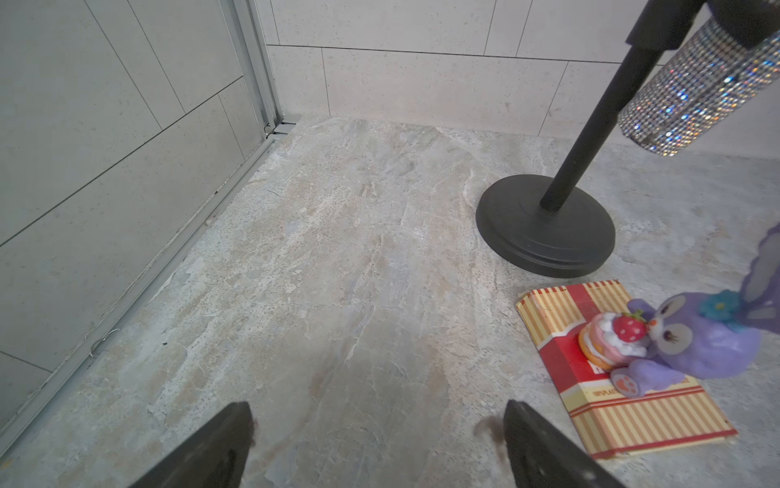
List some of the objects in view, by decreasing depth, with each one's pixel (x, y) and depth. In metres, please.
black microphone stand: [545, 225], 0.229 m
red striped paper bag: [608, 423], 0.139 m

